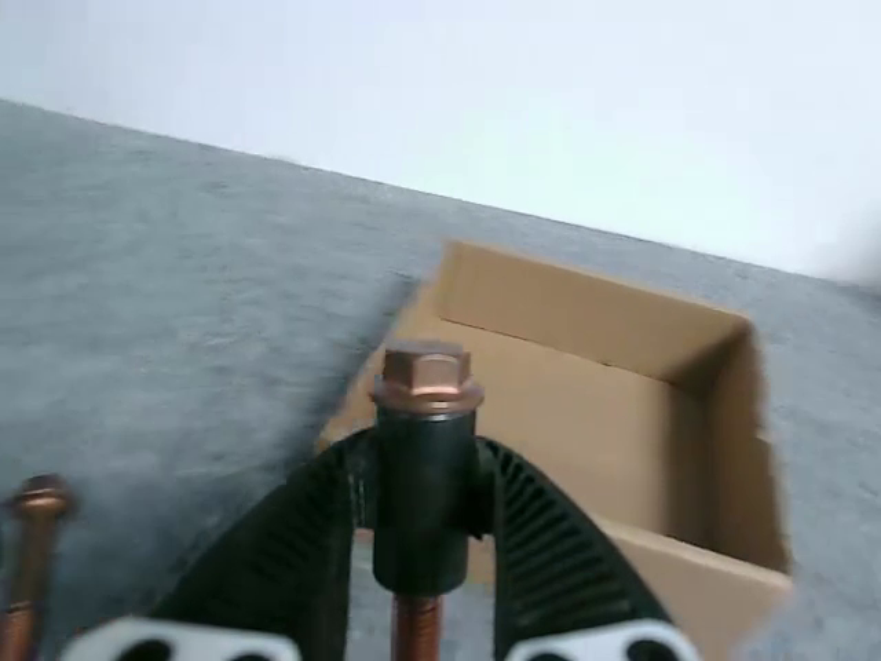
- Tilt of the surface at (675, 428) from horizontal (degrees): 0°
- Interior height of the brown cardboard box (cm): 5.0 cm
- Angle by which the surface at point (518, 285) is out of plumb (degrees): 1°
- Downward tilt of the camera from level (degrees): 37°
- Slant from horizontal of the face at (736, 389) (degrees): 89°
